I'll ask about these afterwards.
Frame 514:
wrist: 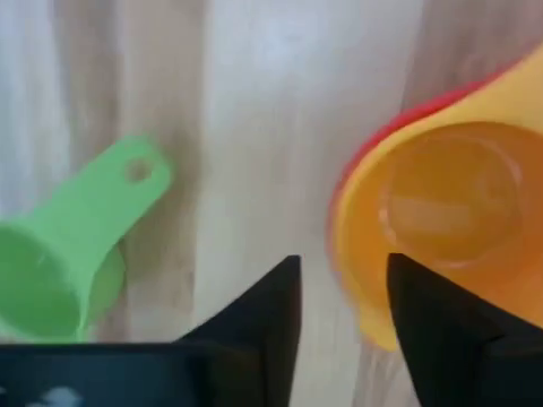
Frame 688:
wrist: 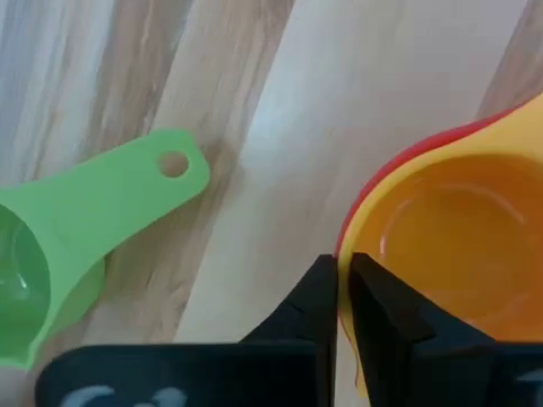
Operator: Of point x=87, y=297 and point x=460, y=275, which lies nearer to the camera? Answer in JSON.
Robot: {"estimate": "point x=460, y=275"}
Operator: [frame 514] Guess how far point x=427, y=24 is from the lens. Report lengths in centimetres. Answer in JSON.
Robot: {"estimate_cm": 13.4}
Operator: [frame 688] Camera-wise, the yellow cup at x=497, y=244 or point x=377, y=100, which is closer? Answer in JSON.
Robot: {"estimate": "yellow cup at x=497, y=244"}
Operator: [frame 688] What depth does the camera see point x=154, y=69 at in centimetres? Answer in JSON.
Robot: {"estimate_cm": 17.4}
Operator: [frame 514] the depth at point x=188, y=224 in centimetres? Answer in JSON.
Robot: {"estimate_cm": 20.1}
